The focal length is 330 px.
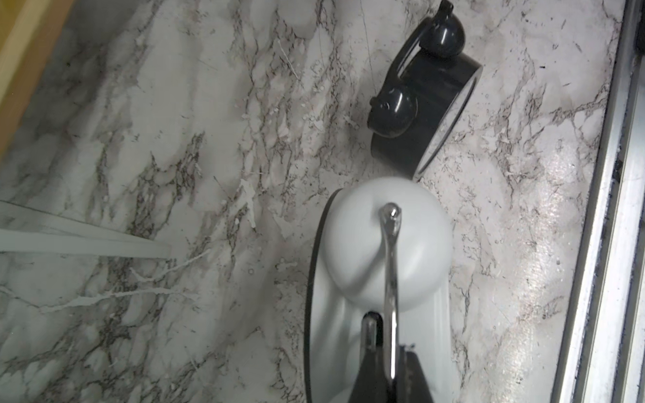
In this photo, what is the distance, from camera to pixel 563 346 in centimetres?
25.2

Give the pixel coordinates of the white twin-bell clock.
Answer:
(382,247)

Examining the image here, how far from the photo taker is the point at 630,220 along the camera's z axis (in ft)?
0.81

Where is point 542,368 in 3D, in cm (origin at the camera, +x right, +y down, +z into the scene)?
(18.4, 13.2, 25.2)

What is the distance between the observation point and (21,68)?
0.21 m

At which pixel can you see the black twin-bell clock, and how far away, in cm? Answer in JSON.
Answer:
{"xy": [428, 96], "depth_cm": 20.5}

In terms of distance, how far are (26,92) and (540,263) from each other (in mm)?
374

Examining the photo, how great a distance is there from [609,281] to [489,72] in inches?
8.30

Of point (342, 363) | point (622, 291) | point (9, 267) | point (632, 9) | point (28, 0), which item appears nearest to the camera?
point (342, 363)

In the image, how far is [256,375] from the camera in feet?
1.00

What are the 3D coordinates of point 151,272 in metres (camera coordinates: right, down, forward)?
(-0.153, 0.060, 0.342)

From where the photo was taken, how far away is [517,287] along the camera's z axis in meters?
0.27

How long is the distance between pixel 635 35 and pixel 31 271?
2.056ft

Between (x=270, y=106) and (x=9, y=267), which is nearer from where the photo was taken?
(x=270, y=106)

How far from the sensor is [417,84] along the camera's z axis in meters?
0.21

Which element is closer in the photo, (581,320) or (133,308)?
(581,320)

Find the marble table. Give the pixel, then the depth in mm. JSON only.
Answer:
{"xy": [160, 111], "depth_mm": 369}

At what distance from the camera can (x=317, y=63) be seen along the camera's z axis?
34.2cm

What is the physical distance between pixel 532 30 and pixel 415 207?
0.31 m

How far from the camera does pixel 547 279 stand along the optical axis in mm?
259
